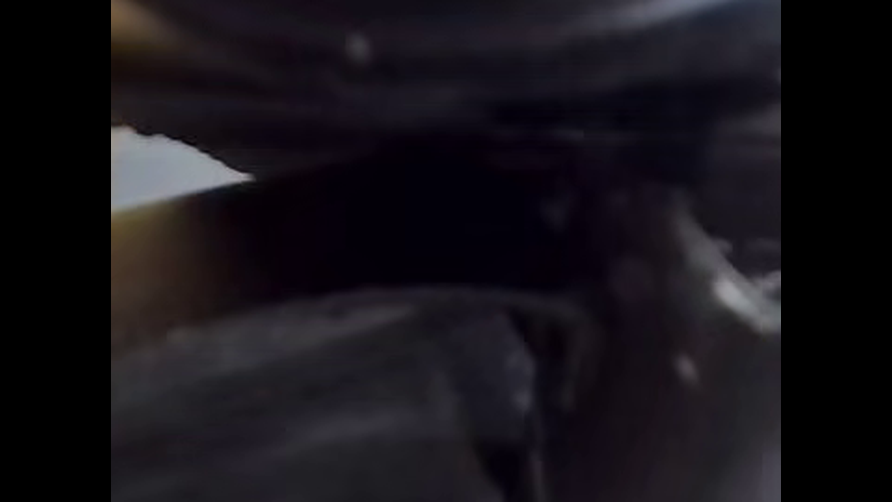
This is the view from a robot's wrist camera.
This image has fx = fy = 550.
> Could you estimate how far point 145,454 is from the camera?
6.6 cm.
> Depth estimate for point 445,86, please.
Maybe 5.0 cm.
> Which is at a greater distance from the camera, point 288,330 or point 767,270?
Point 288,330 is further.
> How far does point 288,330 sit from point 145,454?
About 2.3 cm apart.
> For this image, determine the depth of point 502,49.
The depth is 4.8 cm.
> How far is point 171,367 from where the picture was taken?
Estimated at 6.5 cm.
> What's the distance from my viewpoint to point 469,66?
About 4.9 cm.
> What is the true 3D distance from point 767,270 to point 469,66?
Looks like 3.1 cm.
